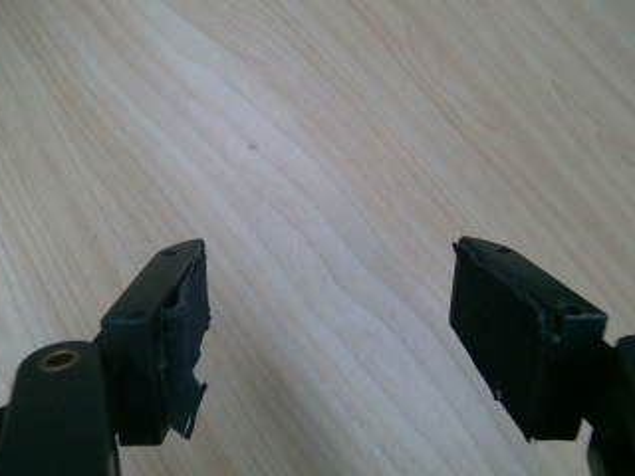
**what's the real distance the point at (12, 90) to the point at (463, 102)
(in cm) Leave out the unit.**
21.0

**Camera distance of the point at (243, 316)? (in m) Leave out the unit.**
0.159

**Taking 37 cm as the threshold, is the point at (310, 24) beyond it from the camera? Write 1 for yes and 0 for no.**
0

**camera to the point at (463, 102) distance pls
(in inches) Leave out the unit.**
9.1

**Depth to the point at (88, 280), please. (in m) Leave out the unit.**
0.148

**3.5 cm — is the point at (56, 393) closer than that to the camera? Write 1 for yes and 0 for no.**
0

